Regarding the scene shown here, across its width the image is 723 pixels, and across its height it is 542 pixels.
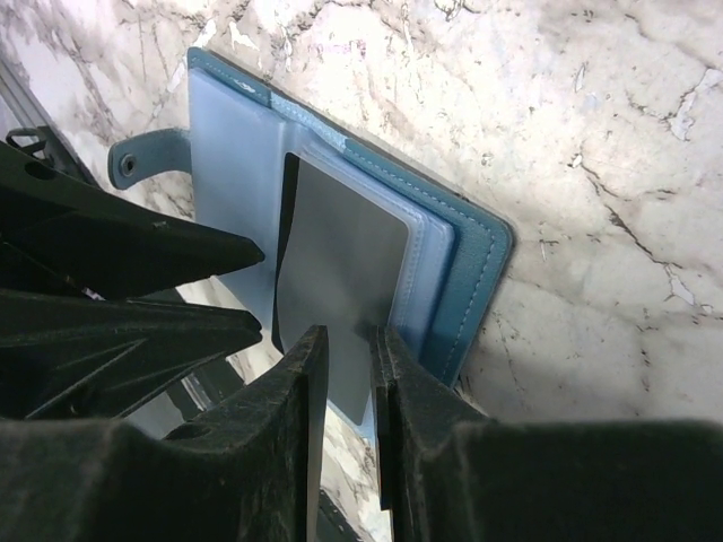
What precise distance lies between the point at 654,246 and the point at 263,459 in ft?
0.267

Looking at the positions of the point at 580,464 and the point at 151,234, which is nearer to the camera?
the point at 580,464

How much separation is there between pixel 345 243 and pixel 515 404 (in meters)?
0.068

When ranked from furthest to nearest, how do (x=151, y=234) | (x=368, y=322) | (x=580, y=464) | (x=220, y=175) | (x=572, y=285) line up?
(x=220, y=175)
(x=151, y=234)
(x=368, y=322)
(x=572, y=285)
(x=580, y=464)

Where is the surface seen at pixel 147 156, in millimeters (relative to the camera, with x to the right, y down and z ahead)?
(-92, -49, 212)

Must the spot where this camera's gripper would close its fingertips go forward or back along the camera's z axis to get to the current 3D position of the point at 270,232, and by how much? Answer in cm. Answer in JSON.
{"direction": "forward", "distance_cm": 3.8}

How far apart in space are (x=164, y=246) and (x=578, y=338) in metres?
0.144

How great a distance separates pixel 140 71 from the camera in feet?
0.858

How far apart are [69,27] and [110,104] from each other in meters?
0.073

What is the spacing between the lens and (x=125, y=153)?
0.204 m

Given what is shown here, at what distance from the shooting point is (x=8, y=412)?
0.156 metres

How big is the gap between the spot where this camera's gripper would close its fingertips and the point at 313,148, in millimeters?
59

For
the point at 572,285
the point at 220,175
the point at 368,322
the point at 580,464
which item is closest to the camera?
the point at 580,464

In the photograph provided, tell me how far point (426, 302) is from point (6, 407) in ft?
0.449

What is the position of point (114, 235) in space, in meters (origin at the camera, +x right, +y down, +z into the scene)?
(-0.087, -0.013, 0.175)

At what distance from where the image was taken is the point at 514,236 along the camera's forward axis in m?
0.117

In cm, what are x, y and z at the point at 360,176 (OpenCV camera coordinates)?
(0.0, -2.7, 14.0)

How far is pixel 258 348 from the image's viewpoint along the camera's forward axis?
24.7 centimetres

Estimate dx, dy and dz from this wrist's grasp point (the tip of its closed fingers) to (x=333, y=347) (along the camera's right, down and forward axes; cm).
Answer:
(-0.7, 0.8, 2.6)

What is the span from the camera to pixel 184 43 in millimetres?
215

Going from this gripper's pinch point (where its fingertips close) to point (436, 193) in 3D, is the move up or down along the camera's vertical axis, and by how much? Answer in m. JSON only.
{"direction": "up", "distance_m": 0.039}

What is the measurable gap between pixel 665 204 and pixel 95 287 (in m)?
0.195

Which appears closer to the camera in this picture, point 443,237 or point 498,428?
point 498,428

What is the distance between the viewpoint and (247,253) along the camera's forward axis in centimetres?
19.0

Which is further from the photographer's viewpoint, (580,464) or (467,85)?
(467,85)

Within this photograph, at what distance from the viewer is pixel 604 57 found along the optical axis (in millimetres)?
91

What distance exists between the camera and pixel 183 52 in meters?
0.219
